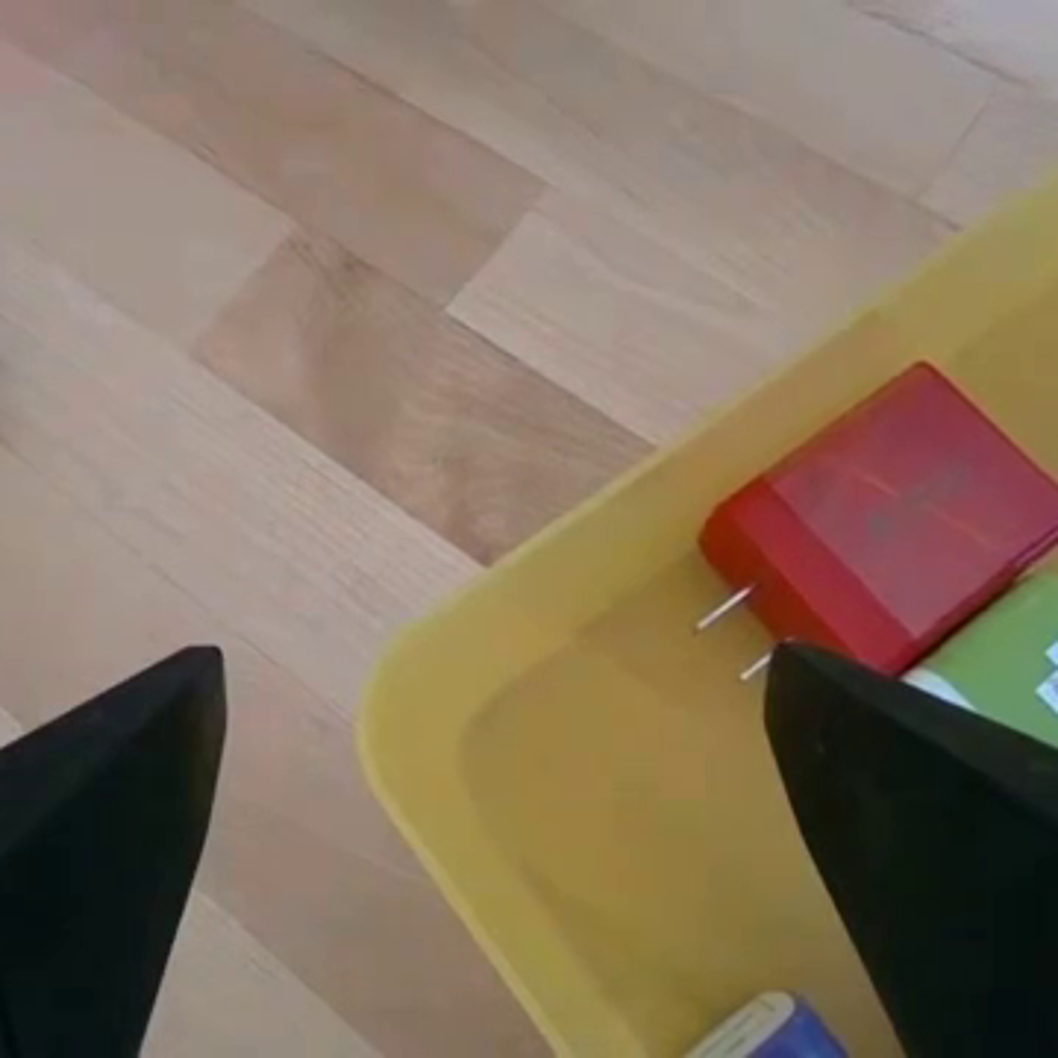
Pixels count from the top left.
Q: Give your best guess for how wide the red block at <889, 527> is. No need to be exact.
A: That'd be about 6 cm.
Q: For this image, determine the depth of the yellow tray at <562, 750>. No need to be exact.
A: The yellow tray at <562, 750> sits about 20 cm away.
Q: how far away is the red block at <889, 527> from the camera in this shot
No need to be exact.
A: Close to 18 cm.
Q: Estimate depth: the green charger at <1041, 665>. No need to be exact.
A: The green charger at <1041, 665> sits about 17 cm away.
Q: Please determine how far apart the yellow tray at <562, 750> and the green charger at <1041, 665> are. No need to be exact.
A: My estimate is 9 cm.
